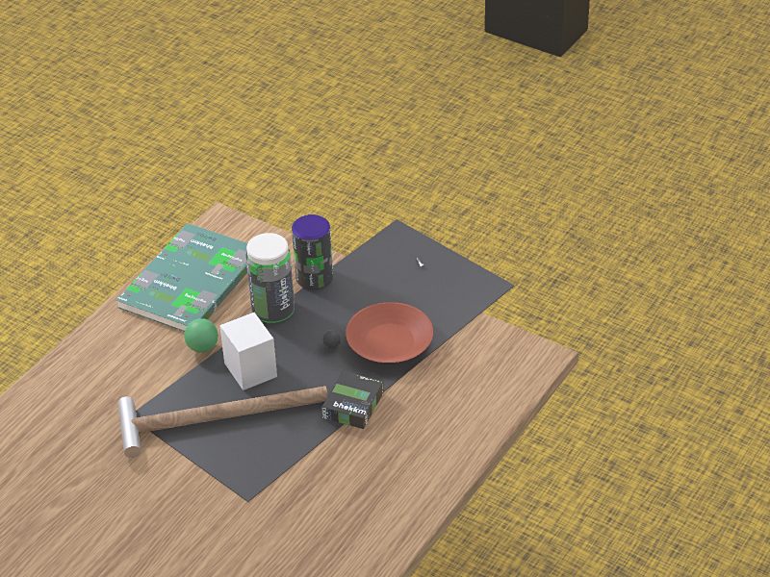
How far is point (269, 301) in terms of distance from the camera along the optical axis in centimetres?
281.1

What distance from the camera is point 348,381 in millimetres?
2708

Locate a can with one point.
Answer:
[312,251]

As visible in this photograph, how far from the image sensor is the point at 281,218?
4.047 metres

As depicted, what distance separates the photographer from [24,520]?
2.546 meters

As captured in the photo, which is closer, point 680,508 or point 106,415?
point 106,415

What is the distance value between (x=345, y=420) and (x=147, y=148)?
178.0 centimetres

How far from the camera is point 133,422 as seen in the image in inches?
104.50

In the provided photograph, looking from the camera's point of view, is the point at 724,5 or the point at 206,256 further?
the point at 724,5

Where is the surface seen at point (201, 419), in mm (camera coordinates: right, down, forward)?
(-293, 210, 2670)

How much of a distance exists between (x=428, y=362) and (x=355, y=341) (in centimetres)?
12.7

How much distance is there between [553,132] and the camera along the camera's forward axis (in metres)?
4.276

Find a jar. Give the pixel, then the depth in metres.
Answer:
(269, 277), 2.775 metres

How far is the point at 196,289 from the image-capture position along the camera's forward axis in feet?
9.500

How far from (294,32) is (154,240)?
0.928 meters

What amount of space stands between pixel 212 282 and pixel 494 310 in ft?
3.411

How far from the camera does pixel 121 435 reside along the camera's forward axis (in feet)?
8.694

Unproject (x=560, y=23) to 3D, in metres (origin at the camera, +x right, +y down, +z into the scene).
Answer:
(0.467, -0.705, 4.446)
